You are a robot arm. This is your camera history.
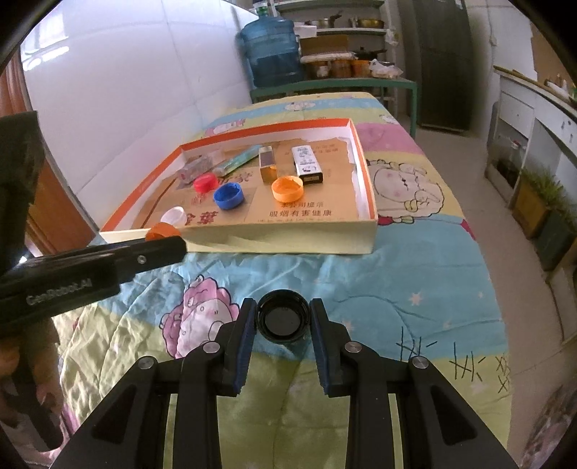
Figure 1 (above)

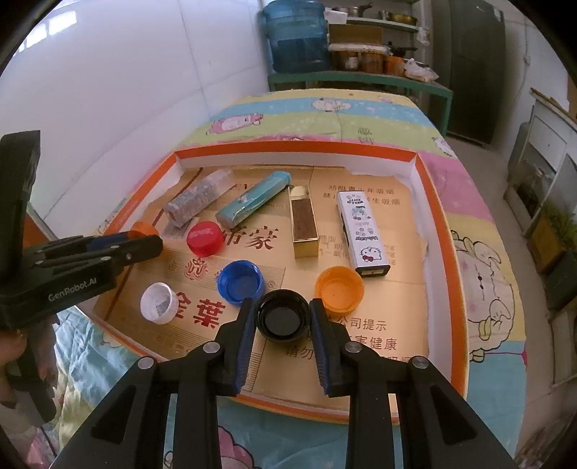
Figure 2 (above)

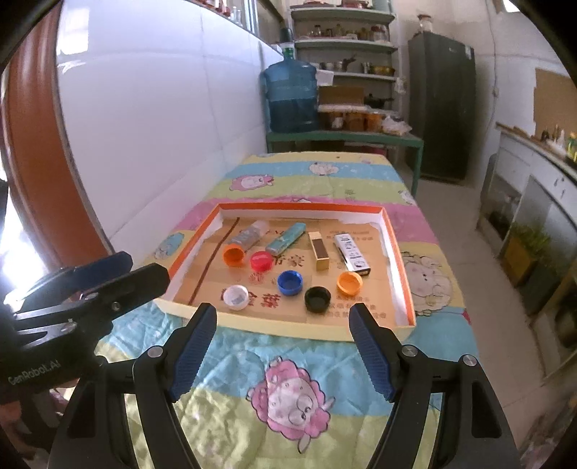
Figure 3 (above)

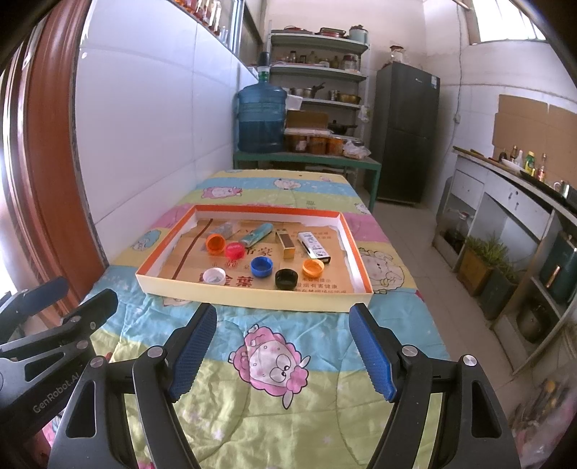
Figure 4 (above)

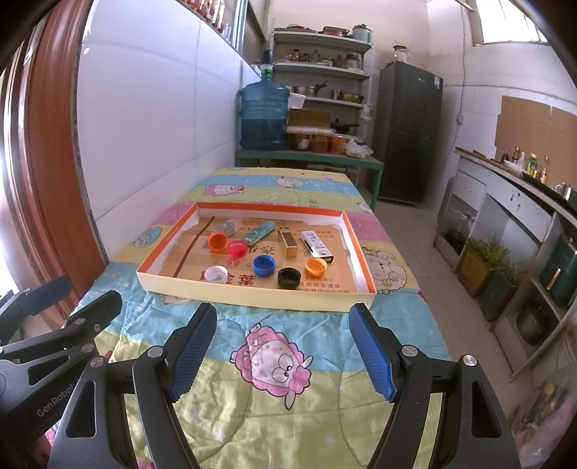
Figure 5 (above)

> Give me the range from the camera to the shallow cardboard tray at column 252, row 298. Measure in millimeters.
The shallow cardboard tray at column 252, row 298 sits about 244 mm away.
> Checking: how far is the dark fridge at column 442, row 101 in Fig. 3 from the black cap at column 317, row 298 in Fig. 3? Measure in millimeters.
Around 2121 mm, point to point.
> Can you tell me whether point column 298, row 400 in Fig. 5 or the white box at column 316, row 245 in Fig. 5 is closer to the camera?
It looks like point column 298, row 400 in Fig. 5 is nearer.
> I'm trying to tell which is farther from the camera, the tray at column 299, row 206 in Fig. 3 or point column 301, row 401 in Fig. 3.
It's the tray at column 299, row 206 in Fig. 3.
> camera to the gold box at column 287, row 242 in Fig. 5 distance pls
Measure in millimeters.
Depth: 332 mm.
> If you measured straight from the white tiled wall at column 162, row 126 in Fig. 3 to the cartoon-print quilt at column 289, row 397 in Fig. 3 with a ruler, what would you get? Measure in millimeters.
~485 mm
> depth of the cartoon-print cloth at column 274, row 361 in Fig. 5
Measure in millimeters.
Close to 196 mm.
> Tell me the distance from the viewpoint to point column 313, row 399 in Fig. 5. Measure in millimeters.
The depth is 164 mm.
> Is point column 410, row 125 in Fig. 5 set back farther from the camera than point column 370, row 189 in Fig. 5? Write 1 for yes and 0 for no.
0
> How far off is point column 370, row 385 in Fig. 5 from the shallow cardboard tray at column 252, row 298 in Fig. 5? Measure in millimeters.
Close to 157 mm.
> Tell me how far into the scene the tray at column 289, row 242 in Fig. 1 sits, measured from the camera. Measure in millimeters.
Depth: 158 mm.
